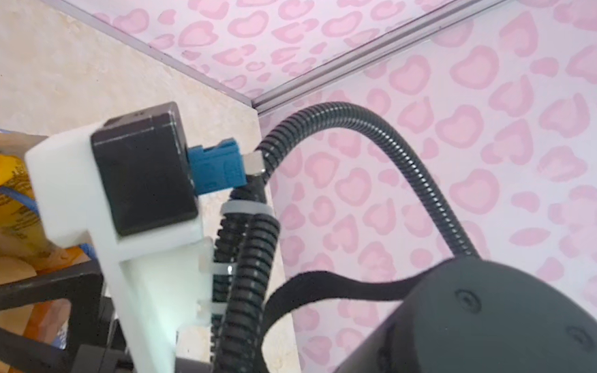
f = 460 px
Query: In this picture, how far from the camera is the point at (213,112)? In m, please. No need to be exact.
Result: Roughly 0.87 m.
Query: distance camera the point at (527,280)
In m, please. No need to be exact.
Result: Roughly 0.14 m.
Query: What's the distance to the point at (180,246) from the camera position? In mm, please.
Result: Roughly 129 mm.
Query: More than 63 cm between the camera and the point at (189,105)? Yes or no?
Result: Yes.
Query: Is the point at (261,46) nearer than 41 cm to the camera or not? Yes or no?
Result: No.
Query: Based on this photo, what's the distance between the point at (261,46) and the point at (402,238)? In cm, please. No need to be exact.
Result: Roughly 42 cm.
